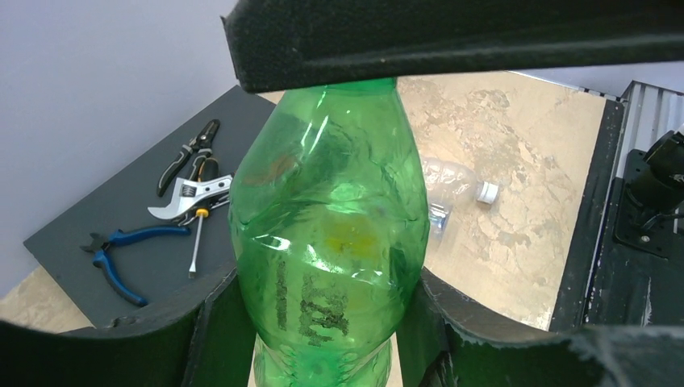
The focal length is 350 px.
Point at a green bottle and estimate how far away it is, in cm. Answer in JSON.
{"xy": [331, 223], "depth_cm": 9.2}
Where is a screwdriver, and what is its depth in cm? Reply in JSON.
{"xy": [207, 173], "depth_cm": 54.3}
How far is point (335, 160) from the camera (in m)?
0.091
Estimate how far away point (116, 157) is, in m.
0.588
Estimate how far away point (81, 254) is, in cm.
49.6
